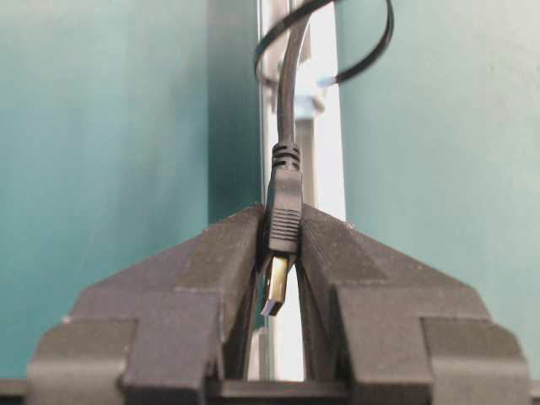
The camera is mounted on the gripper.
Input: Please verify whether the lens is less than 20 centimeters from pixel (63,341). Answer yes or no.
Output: yes
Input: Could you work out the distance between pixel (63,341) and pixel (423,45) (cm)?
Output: approx. 22.4 centimeters
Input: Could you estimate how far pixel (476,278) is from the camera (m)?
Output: approx. 0.227 meters
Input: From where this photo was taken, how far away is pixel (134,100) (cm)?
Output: approx. 23.0 centimeters
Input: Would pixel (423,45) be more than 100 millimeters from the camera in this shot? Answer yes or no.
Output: yes
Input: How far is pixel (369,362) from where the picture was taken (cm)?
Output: approx. 6.7 centimeters
